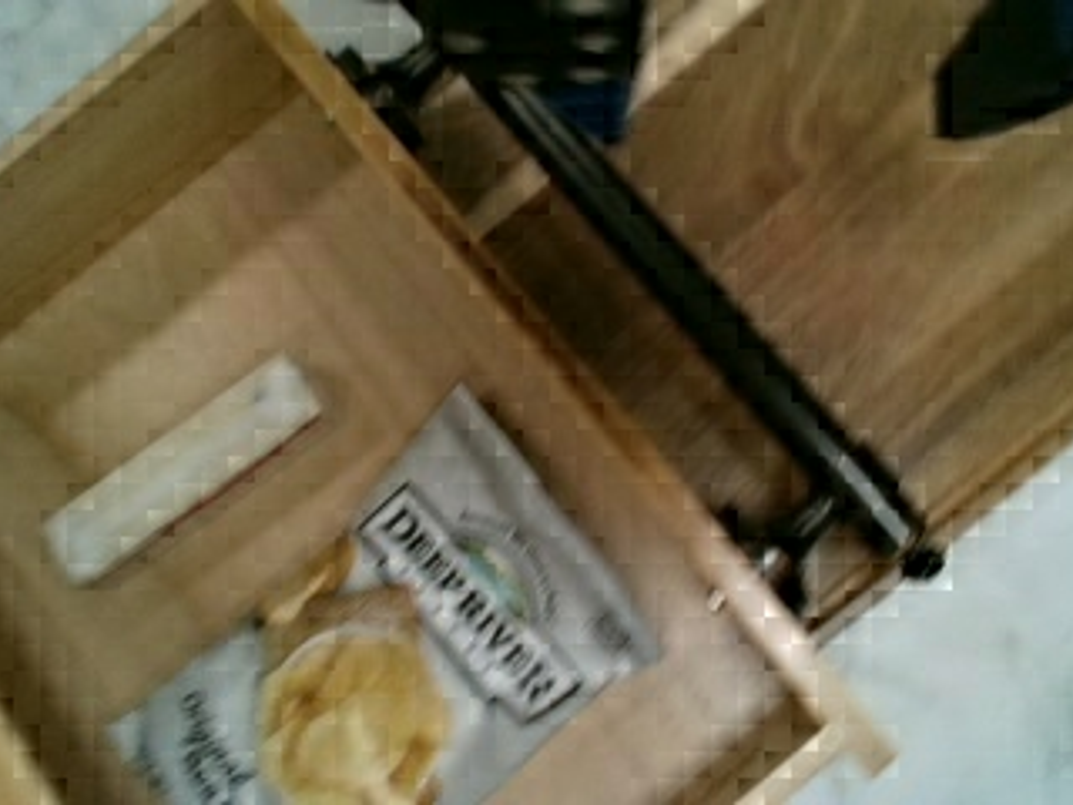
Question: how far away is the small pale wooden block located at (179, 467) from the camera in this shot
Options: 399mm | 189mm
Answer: 399mm

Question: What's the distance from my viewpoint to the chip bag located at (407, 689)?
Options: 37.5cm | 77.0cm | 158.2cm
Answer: 37.5cm

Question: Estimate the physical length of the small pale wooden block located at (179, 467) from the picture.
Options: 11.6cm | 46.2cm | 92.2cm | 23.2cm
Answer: 11.6cm

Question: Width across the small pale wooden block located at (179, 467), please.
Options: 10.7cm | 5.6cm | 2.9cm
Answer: 2.9cm

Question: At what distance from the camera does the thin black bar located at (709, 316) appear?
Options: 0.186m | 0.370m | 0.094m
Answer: 0.370m

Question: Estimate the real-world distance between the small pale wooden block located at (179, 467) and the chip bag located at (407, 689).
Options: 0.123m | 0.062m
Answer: 0.123m

